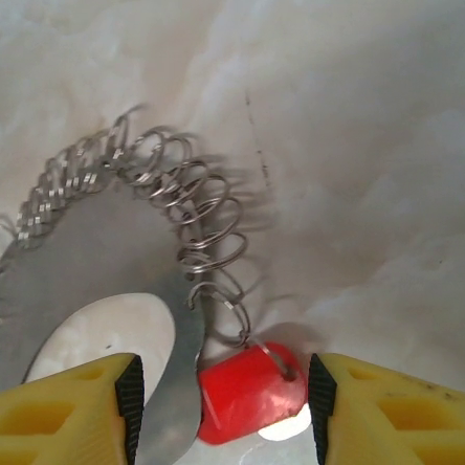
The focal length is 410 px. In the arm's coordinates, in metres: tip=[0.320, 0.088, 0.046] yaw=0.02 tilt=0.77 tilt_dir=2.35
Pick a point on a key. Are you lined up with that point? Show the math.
Key: pixel (245, 392)
Going straight down, the gripper lands at: (288, 345)
Offset right in the picture ≈ -0.012 m
Offset up in the picture ≈ -0.014 m
Picture right, in the arm's axes = (cos(yaw), sin(yaw)) = (cos(0.02), sin(0.02)) = (1.000, 0.020)
Picture up, in the arm's axes = (-sin(yaw), cos(yaw)) = (-0.020, 1.000)
Move = offset right × picture right + offset up × picture up = -0.012 × (1.000, 0.020) + (-0.014) × (-0.020, 1.000) = (-0.012, -0.014) m
Goal = tip + move = (0.320, 0.088) + (-0.012, -0.014) = (0.308, 0.074) m
Length of the move = √((-0.012)² + (-0.014)²) = 0.018 m
Lined up (within 0.02 m)? 0.018 < 0.02, so yes
